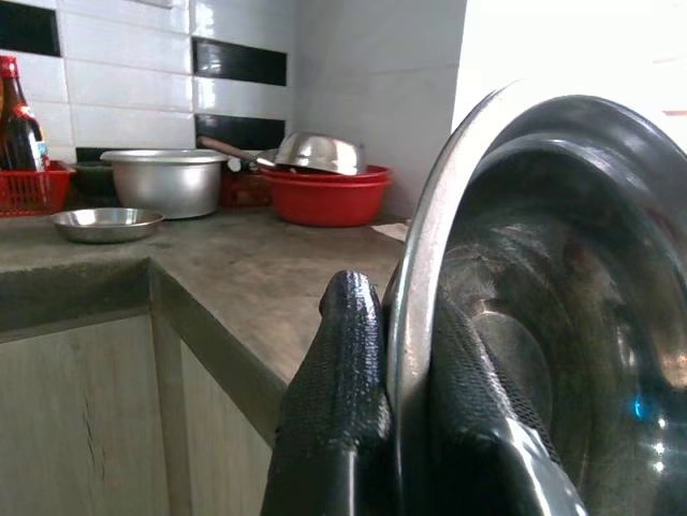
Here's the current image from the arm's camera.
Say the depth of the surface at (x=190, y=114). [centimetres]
The depth is 113.8 cm.

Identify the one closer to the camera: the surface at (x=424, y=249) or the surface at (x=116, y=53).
The surface at (x=424, y=249) is in front.

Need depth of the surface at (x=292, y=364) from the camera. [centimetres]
Somewhere near 35.5 cm.

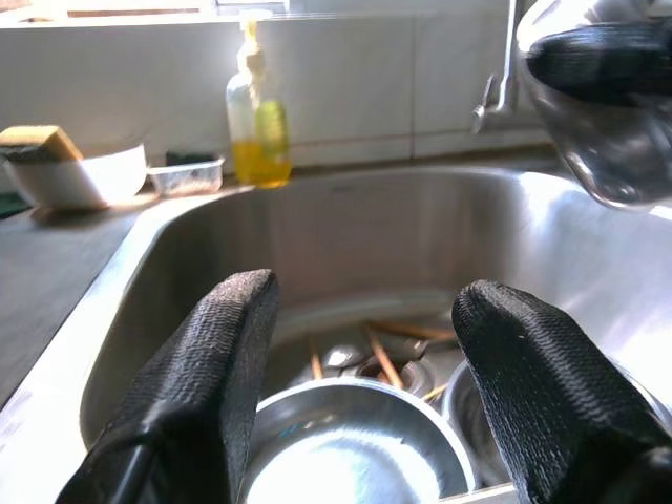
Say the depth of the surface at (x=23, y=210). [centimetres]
The depth is 47.2 cm.

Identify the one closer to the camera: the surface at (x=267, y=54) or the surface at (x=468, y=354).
The surface at (x=468, y=354) is in front.

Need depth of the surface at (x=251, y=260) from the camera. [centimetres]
Somewhere near 51.5 cm.

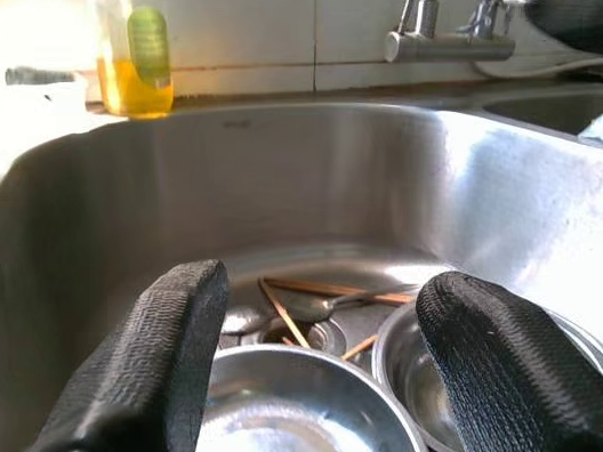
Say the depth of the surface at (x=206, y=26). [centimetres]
The depth is 50.9 cm.

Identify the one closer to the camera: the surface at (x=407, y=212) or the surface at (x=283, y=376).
The surface at (x=283, y=376) is in front.

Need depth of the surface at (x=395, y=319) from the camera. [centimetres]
Somewhere near 34.9 cm.

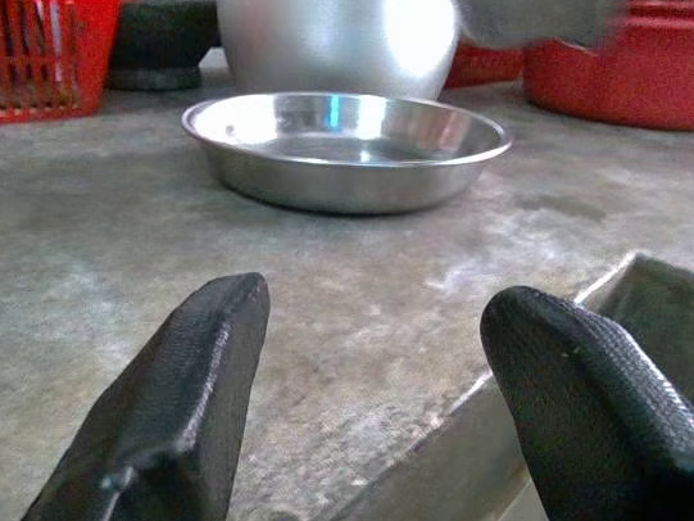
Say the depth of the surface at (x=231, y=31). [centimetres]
The depth is 35.7 cm.

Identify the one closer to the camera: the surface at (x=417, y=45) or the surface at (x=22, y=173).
The surface at (x=22, y=173) is in front.

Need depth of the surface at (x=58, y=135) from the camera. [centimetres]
Somewhere near 32.4 cm.

